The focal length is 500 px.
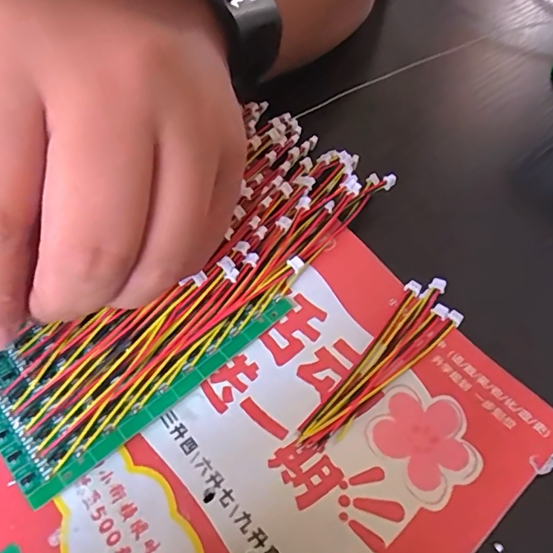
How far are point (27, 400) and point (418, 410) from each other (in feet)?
0.412

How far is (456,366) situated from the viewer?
0.564 ft

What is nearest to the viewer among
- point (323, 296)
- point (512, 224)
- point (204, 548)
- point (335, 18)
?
point (204, 548)

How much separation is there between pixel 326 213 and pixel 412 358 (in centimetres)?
6.3

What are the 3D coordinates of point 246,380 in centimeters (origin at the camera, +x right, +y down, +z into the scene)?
(-1.0, 3.5, 16.9)

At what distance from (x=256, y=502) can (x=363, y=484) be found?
0.104 ft

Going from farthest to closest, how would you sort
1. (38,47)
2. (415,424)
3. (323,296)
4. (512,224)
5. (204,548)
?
(512,224)
(323,296)
(415,424)
(204,548)
(38,47)

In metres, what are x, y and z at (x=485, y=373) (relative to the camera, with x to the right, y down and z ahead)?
(0.071, 0.033, 0.170)

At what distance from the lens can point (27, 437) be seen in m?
0.153

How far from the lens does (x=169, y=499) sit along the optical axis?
147 millimetres

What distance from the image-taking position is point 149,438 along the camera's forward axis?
15.9cm

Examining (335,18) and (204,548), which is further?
(335,18)

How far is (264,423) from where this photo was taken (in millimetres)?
159

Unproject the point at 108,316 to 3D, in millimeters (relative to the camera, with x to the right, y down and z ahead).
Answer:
(-58, 14, 175)

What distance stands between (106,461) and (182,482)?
0.025 m

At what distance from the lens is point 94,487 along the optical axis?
5.88 inches

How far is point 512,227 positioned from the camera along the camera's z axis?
402 millimetres

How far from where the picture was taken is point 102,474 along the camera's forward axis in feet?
0.498

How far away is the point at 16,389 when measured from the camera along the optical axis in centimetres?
16.1

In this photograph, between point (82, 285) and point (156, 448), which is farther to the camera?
point (156, 448)

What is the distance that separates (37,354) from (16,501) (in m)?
0.045

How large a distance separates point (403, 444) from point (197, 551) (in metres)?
0.068

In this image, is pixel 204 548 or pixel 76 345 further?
pixel 76 345
